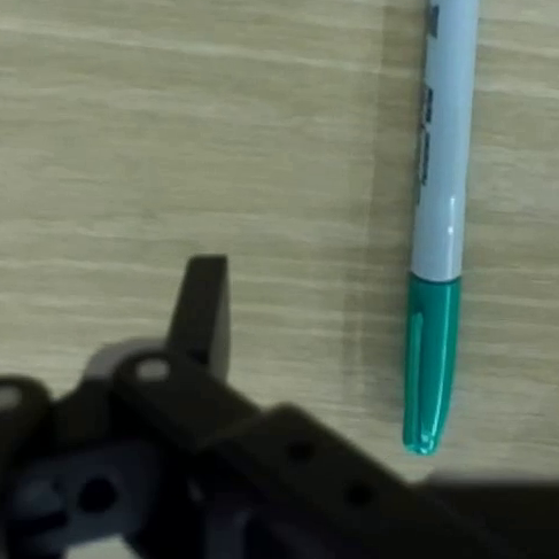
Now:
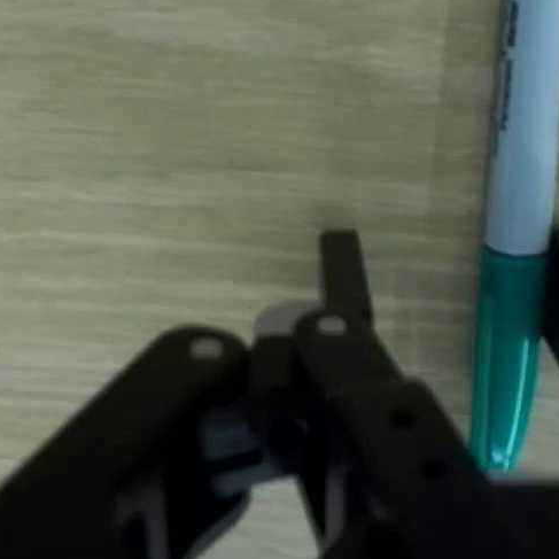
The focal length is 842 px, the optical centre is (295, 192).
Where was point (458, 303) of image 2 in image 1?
[392, 317]
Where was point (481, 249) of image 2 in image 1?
[408, 275]
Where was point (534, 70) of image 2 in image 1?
[443, 138]
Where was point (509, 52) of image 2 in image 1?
[427, 126]
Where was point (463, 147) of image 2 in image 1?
[390, 194]
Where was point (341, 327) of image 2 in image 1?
on the gripper
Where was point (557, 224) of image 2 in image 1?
[465, 253]
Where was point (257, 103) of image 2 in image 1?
[228, 160]
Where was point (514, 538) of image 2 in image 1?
on the gripper
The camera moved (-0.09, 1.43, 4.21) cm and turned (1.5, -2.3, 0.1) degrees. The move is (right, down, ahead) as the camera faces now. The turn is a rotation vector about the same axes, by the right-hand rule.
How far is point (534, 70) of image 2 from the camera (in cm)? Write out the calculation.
Match in image 1: (443, 138)
Lens distortion: small
With the camera's turn undone = (443, 138) rotated by (-1.5, 2.3, -0.1) degrees = (478, 159)
Shift in y = 159 − 70 = 89 px
Pixels from centre = 159 − 192 = -33 px
Depth = (focal length × move down − pixels from centre × move ahead) / shift = (842 × 1.43 − (-33) × 4.21) / 89 = (1204.06 − (-138.93)) / 89 = 1342.99 / 89 = 15.1 cm
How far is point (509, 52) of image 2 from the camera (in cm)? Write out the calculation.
Match in image 1: (427, 126)
Lens distortion: small
With the camera's turn undone = (427, 126) rotated by (-1.5, 2.3, -0.1) degrees = (462, 147)
Shift in y = 147 − 52 = 95 px
Pixels from centre = 147 − 192 = -45 px
Depth = (focal length × move down − pixels from centre × move ahead) / shift = (842 × 1.43 − (-45) × 4.21) / 95 = (1204.06 − (-189.45)) / 95 = 1393.51 / 95 = 14.7 cm
